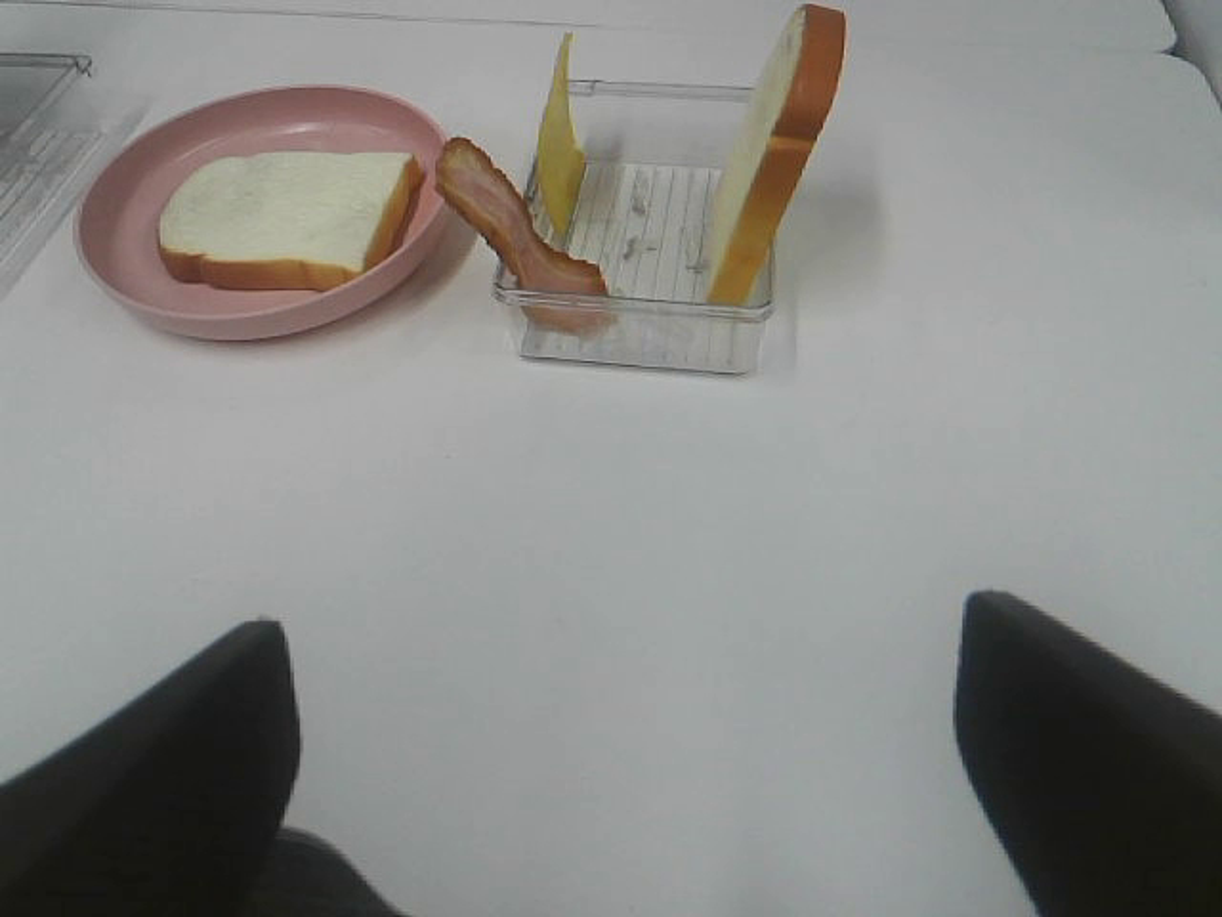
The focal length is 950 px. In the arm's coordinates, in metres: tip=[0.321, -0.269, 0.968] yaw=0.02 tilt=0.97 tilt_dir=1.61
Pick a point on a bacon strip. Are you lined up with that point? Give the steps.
Bacon strip: at (472, 186)
Where the gripper would land if it went straight down: below the picture
Offset right in the picture ~ -0.061 m
Offset up in the picture ~ 0.295 m
Picture right, in the arm's axes = (cos(yaw), sin(yaw)) = (cos(0.02), sin(0.02)) = (1.000, 0.020)
Picture up, in the arm's axes = (-sin(yaw), cos(yaw)) = (-0.020, 1.000)
Move = offset right * picture right + offset up * picture up = -0.061 * (1.000, 0.020) + 0.295 * (-0.020, 1.000) = (-0.067, 0.294) m
Target = tip + move = (0.321, -0.269) + (-0.067, 0.294) = (0.254, 0.025) m
Distance to move = sqrt((-0.067)**2 + 0.294**2) = 0.302 m
Lined up (within 0.02 m)? 0.302 >= 0.02, so no
